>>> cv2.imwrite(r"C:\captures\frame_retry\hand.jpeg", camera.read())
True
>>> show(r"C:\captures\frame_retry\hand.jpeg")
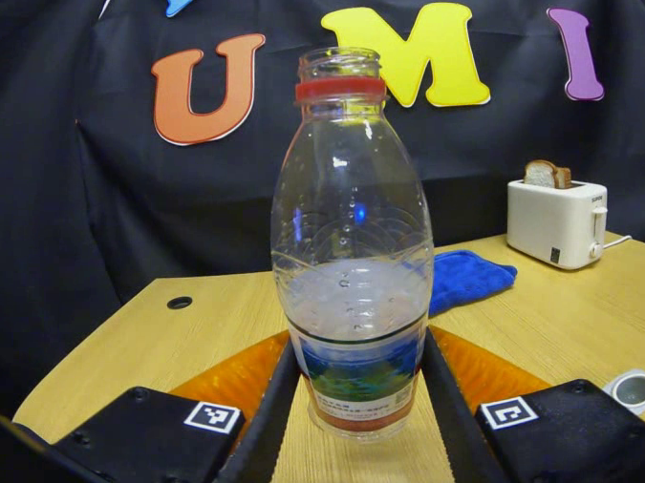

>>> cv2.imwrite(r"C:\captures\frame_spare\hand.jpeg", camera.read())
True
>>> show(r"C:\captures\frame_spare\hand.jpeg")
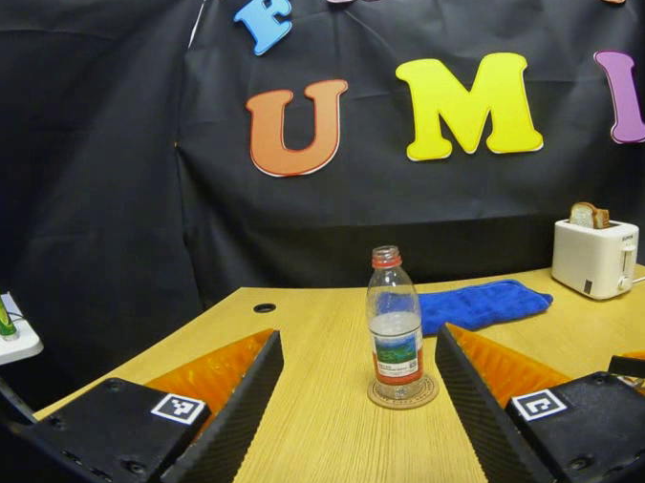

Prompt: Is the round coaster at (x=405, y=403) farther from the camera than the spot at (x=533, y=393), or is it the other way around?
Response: the round coaster at (x=405, y=403)

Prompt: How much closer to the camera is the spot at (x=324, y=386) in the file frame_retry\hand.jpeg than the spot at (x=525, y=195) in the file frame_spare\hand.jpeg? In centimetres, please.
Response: 45.9 centimeters

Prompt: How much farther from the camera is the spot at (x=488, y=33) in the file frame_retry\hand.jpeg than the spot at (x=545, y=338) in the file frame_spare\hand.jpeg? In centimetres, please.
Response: 8.9 centimeters

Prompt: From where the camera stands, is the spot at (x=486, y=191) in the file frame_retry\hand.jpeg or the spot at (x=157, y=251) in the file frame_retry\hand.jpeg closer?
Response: the spot at (x=486, y=191) in the file frame_retry\hand.jpeg

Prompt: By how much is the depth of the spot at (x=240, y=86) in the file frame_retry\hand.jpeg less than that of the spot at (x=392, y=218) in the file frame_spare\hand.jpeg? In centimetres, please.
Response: 13.2 centimeters

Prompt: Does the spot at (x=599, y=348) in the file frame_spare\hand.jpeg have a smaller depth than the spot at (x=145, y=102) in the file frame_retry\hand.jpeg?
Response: yes

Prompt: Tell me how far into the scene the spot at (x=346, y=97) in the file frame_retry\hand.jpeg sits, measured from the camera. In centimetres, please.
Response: around 8.4 centimeters

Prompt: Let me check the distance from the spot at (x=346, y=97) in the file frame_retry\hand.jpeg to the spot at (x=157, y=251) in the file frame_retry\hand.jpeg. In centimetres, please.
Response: around 70.7 centimeters

